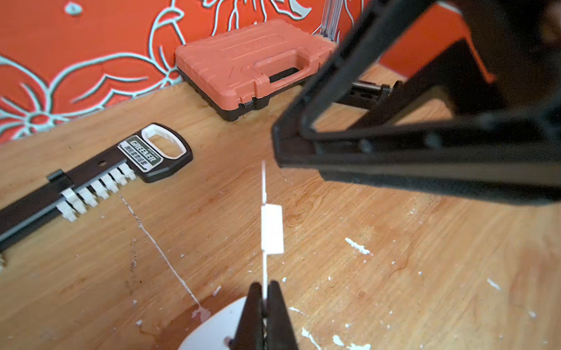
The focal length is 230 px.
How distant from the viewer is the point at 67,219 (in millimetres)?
255

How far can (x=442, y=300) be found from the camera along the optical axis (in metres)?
0.249

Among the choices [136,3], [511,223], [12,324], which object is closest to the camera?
[12,324]

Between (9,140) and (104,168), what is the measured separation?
0.207 metres

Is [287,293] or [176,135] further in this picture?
[176,135]

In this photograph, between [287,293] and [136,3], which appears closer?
[287,293]

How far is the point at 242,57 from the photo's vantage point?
404 millimetres

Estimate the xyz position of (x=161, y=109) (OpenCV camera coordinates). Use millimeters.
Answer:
(-210, -109, 389)

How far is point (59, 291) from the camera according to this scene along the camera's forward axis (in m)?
0.215

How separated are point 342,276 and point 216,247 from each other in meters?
0.137

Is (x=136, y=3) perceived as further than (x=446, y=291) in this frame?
Yes

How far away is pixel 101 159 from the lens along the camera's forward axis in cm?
29.5

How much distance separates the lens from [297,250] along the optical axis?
0.264 meters

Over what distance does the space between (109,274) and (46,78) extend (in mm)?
312

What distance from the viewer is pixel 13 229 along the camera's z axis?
8.98 inches

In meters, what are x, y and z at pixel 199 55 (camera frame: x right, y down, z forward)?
(-0.147, -0.203, 0.400)

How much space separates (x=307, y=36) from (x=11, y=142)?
1.747 feet

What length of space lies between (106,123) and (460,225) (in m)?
0.524

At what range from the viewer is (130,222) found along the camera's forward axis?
262mm

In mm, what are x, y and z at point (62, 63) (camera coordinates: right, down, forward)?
(-336, -161, 327)

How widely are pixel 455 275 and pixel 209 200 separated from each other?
284 millimetres

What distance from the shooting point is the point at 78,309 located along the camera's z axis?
20.9 cm

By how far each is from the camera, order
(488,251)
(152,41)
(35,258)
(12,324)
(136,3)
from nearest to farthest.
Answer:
1. (12,324)
2. (35,258)
3. (488,251)
4. (136,3)
5. (152,41)
